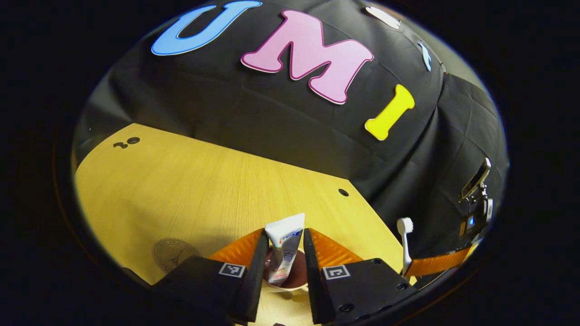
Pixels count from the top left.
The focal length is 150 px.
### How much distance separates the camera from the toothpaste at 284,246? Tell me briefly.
Close to 12.4 centimetres.

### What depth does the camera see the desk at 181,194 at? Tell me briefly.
It's about 23.9 centimetres away.

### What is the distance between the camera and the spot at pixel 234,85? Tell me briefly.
Roughly 33.6 centimetres.

